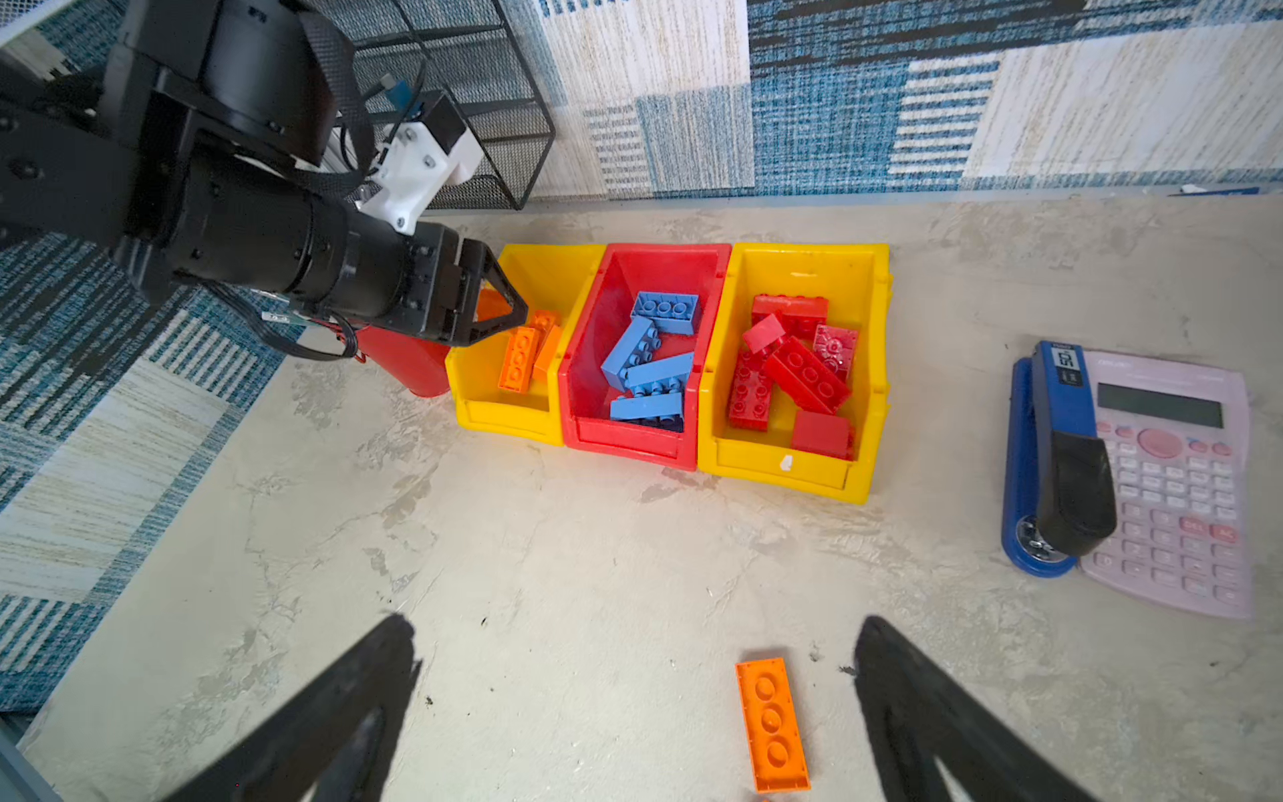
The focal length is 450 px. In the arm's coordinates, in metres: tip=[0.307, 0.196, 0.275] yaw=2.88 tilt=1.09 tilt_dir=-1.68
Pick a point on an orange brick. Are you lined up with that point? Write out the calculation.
Orange brick: at (777, 756)
Going straight down, the gripper lands at: (738, 701)
Offset right in the image ≈ 0.021 m
Offset up in the image ≈ -0.028 m
Image right, in the arm's axes = (cos(yaw), sin(yaw)) = (cos(2.88), sin(2.88)) = (-0.966, 0.259)
Image up, in the arm's axes = (-sin(yaw), cos(yaw)) = (-0.259, -0.966)
Move = offset right * image right + offset up * image up = 0.021 * (-0.966, 0.259) + (-0.028) * (-0.259, -0.966) = (-0.013, 0.032) m
Goal = tip + move = (0.307, 0.196) + (-0.013, 0.032) = (0.294, 0.228) m
Length of the move = sqrt((-0.013)^2 + 0.032^2) = 0.035 m
Lined up (within 0.02 m)? 0.035 >= 0.02, so no
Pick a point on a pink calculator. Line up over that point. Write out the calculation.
Pink calculator: at (1169, 408)
Going straight down, the gripper lands at: (738, 701)
Offset right in the image ≈ 0.303 m
Offset up in the image ≈ 0.147 m
Image right, in the arm's axes = (cos(yaw), sin(yaw)) = (cos(2.88), sin(2.88)) = (-0.966, 0.259)
Image up, in the arm's axes = (-sin(yaw), cos(yaw)) = (-0.259, -0.966)
Move = offset right * image right + offset up * image up = 0.303 * (-0.966, 0.259) + 0.147 * (-0.259, -0.966) = (-0.331, -0.064) m
Goal = tip + move = (0.307, 0.196) + (-0.331, -0.064) = (-0.024, 0.132) m
Length of the move = sqrt((-0.331)^2 + (-0.064)^2) = 0.337 m
Lined up before moving (within 0.02 m)? 0.337 >= 0.02, so no
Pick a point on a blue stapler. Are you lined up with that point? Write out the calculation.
Blue stapler: at (1058, 502)
Going straight down, the gripper lands at: (738, 701)
Offset right in the image ≈ 0.196 m
Offset up in the image ≈ 0.085 m
Image right, in the arm's axes = (cos(yaw), sin(yaw)) = (cos(2.88), sin(2.88)) = (-0.966, 0.259)
Image up, in the arm's axes = (-sin(yaw), cos(yaw)) = (-0.259, -0.966)
Move = offset right * image right + offset up * image up = 0.196 * (-0.966, 0.259) + 0.085 * (-0.259, -0.966) = (-0.211, -0.031) m
Goal = tip + move = (0.307, 0.196) + (-0.211, -0.031) = (0.096, 0.165) m
Length of the move = sqrt((-0.211)^2 + (-0.031)^2) = 0.213 m
Lined up (within 0.02 m)? 0.213 >= 0.02, so no
